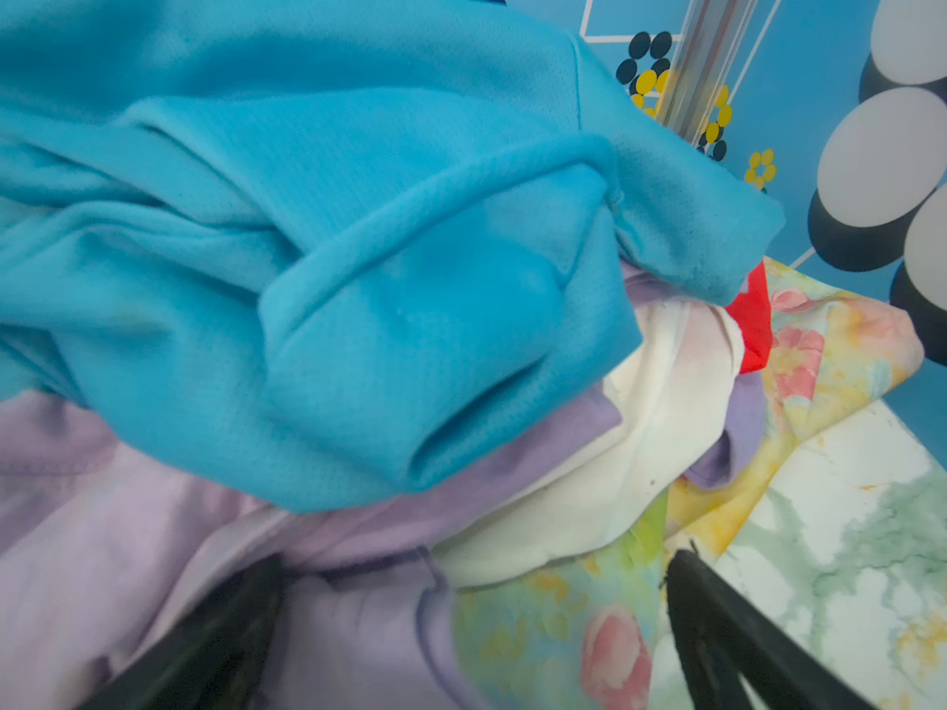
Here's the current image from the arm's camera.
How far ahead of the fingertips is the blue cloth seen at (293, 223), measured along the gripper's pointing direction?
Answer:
In the gripper's forward direction, the gap from the tips to the blue cloth seen at (293, 223) measures 14 mm.
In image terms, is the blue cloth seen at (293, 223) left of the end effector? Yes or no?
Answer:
yes
